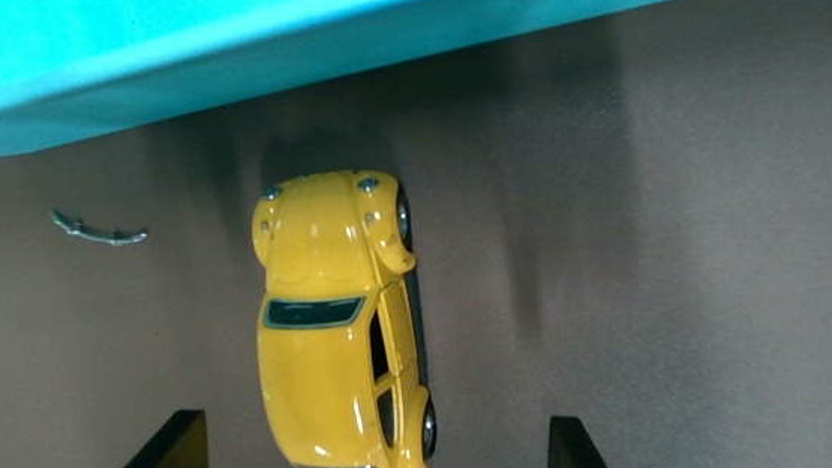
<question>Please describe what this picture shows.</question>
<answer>The picture shows a yellow toy car and a small curved silvery piece on a grey-brown surface, with a bright turquoise object across the upper left and two dark gripper tips at the bottom edge.</answer>
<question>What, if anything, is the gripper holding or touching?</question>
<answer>Nothing that can be seen.</answer>
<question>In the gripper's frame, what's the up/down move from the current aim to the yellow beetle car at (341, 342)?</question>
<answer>0.031 m up</answer>
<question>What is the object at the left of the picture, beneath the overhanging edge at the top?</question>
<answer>It is a small, thin, curved silvery piece that resembles a bumper from a model car.</answer>
